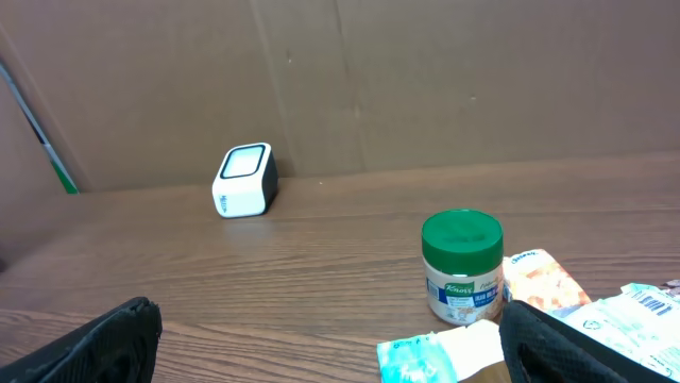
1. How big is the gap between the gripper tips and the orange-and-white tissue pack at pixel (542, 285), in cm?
26.9
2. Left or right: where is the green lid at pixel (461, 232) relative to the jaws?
right
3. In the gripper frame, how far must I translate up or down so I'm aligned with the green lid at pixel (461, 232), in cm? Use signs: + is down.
7.9
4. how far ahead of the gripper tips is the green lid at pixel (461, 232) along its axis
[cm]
17.3
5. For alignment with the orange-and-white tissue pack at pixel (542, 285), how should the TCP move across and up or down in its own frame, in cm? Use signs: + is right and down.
17.5, 12.5
